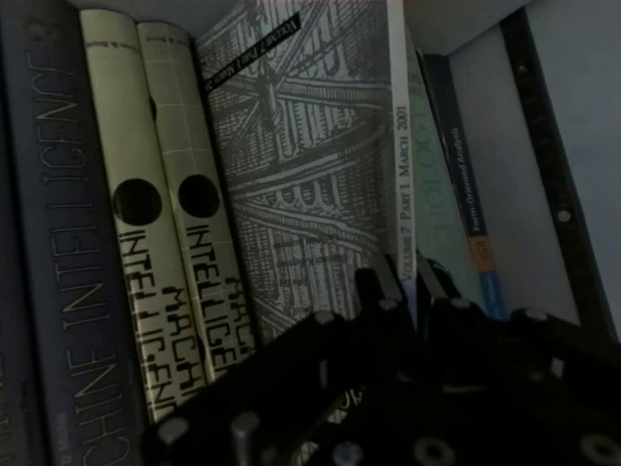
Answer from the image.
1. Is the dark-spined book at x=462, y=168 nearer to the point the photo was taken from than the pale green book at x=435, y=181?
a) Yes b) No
b)
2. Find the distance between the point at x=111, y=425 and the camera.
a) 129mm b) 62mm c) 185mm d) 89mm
c)
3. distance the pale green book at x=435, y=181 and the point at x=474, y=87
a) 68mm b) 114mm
b)
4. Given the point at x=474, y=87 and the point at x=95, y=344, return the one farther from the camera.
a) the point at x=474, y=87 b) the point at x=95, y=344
a)
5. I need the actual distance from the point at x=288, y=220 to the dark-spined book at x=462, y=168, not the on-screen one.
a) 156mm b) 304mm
a)
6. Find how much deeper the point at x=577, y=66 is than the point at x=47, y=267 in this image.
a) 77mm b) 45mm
a)
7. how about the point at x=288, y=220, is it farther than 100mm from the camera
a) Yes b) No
a)
